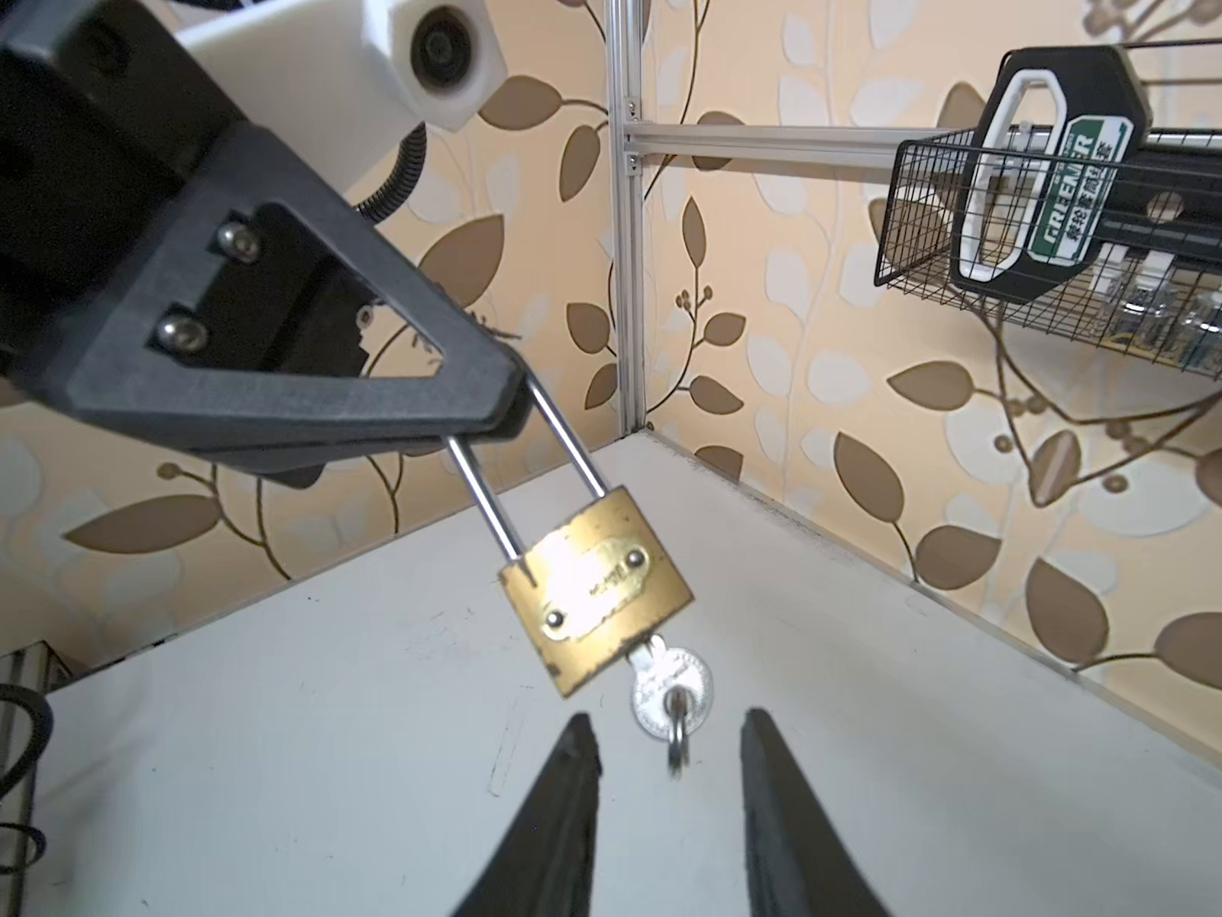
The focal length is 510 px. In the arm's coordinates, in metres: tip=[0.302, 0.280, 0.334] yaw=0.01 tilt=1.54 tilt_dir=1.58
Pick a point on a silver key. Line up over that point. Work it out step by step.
Silver key: pixel (671, 690)
Going straight down, the gripper lands at: (665, 739)
Offset right in the image ≈ 0.001 m
Offset up in the image ≈ 0.007 m
Image right, in the arm's axes = (cos(yaw), sin(yaw)) = (cos(0.01), sin(0.01)) = (1.000, 0.010)
Image up, in the arm's axes = (-sin(yaw), cos(yaw)) = (-0.010, 1.000)
Move = offset right * image right + offset up * image up = 0.001 * (1.000, 0.010) + 0.007 * (-0.010, 1.000) = (0.001, 0.007) m
New position = tip + move = (0.302, 0.280) + (0.001, 0.007) = (0.303, 0.287) m
Distance to move = sqrt(0.001^2 + 0.007^2) = 0.007 m
Lined up to begin with (within 0.02 m)? 0.007 < 0.02, so yes
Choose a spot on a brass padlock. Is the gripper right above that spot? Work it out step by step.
Brass padlock: pixel (599, 591)
Going straight down, the gripper lands at: (665, 739)
Offset right in the image ≈ -0.013 m
Offset up in the image ≈ 0.014 m
Image right, in the arm's axes = (cos(yaw), sin(yaw)) = (cos(0.01), sin(0.01)) = (1.000, 0.010)
Image up, in the arm's axes = (-sin(yaw), cos(yaw)) = (-0.010, 1.000)
Move = offset right * image right + offset up * image up = -0.013 * (1.000, 0.010) + 0.014 * (-0.010, 1.000) = (-0.013, 0.014) m
New position = tip + move = (0.302, 0.280) + (-0.013, 0.014) = (0.289, 0.294) m
Distance to move = sqrt((-0.013)^2 + 0.014^2) = 0.019 m
Lined up (within 0.02 m)? 0.019 < 0.02, so yes
